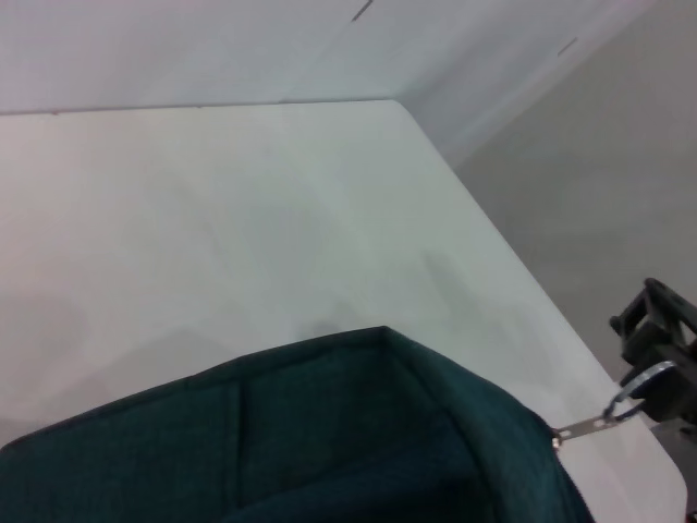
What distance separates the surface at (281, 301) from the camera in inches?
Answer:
18.5 in
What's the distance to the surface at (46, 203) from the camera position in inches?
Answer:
14.8 in
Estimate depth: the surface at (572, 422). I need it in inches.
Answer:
26.5 in
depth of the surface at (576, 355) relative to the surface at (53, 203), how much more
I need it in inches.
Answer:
15.3 in
